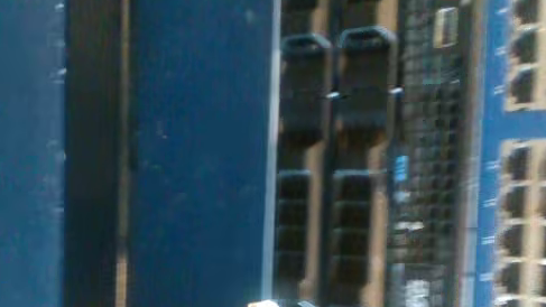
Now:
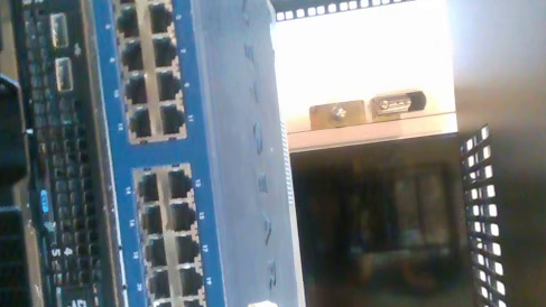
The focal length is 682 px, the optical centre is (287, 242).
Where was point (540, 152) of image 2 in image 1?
out of view
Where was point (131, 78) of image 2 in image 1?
[522, 33]
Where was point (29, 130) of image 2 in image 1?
[398, 89]
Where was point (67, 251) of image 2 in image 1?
[416, 225]
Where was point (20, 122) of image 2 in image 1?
[390, 80]
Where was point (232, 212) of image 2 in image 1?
out of view
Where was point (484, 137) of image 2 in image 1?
out of view
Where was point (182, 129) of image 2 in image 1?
out of view
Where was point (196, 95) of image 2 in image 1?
out of view
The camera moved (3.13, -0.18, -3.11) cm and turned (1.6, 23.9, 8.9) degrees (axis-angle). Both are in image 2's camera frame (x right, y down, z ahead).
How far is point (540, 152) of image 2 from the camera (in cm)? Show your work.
Same point in image 1: out of view, so can't triangulate
Depth by eye ≈ 34.2 cm
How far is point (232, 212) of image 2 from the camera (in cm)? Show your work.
Same point in image 1: out of view, so can't triangulate
Depth by eye ≈ 32.0 cm
